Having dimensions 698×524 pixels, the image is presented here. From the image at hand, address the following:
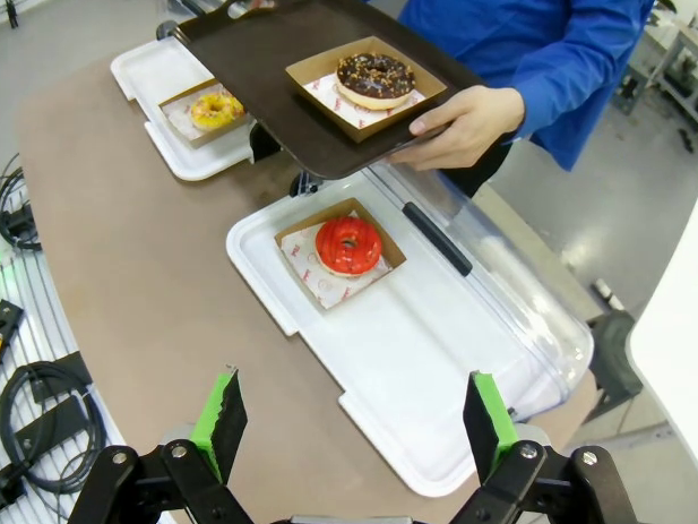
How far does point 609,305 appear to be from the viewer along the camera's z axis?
1777mm

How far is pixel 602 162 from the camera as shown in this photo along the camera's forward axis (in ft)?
7.603

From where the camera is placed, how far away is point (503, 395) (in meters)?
0.518

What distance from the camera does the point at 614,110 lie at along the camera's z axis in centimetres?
272.2

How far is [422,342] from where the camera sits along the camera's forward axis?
1.774ft

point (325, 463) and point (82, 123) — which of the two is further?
point (82, 123)

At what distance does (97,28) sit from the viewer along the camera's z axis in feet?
7.205

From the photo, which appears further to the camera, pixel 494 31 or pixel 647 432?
pixel 647 432

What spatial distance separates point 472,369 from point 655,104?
4.196 meters

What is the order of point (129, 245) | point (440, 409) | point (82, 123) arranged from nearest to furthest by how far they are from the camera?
1. point (440, 409)
2. point (129, 245)
3. point (82, 123)

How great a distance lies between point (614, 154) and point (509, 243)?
2.704 m

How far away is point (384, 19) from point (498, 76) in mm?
238

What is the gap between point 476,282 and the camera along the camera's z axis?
1.268ft

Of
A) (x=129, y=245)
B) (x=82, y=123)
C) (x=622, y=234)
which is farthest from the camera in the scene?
(x=622, y=234)

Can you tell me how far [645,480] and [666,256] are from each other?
1420 millimetres

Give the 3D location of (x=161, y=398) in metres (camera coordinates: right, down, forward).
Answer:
(-0.237, 0.172, 0.459)

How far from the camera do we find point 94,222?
0.561 metres

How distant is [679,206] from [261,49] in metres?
3.146

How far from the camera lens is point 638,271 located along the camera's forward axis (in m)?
1.927

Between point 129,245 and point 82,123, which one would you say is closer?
point 129,245

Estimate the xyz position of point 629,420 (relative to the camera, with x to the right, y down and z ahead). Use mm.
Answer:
(1252, 698, 1422)

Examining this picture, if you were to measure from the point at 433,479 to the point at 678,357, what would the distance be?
59.0cm

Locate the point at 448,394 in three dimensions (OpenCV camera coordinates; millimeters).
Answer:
(131, 174, 509)
